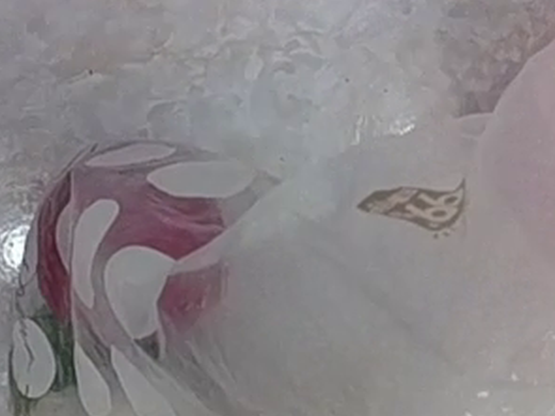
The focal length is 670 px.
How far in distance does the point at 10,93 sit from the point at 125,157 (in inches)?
2.55

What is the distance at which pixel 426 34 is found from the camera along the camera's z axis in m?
0.346

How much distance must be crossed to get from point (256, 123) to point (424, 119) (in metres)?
0.088

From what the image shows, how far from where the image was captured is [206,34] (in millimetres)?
316

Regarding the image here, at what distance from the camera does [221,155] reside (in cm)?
30.7

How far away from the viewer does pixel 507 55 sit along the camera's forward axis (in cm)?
35.7

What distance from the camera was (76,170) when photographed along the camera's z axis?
283mm

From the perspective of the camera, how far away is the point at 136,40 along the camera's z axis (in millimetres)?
307

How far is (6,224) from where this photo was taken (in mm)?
280

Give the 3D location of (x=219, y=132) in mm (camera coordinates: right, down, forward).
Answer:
(-27, -35, 310)

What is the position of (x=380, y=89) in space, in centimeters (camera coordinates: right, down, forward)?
(5.2, -6.1, 33.4)

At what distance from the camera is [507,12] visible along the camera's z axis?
14.29 inches

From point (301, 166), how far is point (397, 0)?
0.360 feet

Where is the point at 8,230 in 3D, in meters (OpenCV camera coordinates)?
(-0.120, 0.008, 0.280)

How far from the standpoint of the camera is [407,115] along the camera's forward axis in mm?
335
